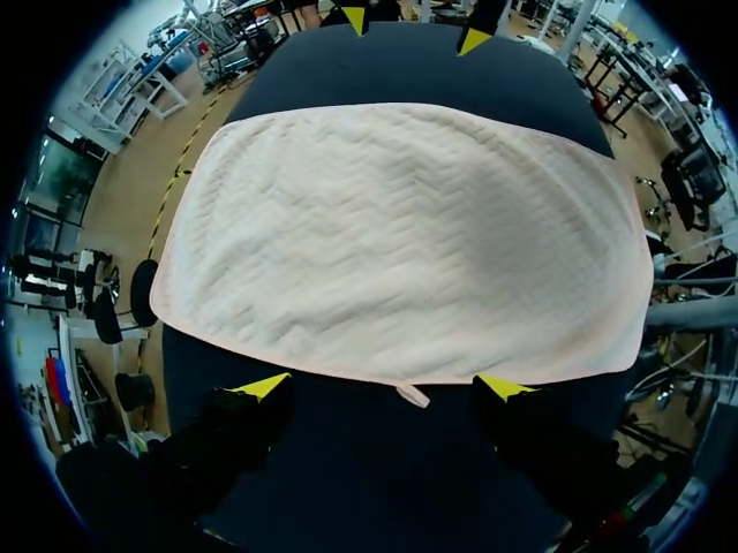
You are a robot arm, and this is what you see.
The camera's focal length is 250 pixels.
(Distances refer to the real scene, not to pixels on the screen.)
The straight-line distance between point 397,387 and point 510,195 is 229 mm.
The segment joining point 439,271 and the towel at 404,237 has a length of 46 mm.
The depth of the towel at 404,237 is 226 mm.
The range from the camera to the small loop tag at 412,396 is 209 mm.
Point 439,271 appears at a camera distance of 221 mm.
In terms of distance to the camera, between point 239,403 and point 499,339 the larger belongs to point 499,339.
The distance of point 239,403 from the small loop tag at 412,396 is about 174 mm.
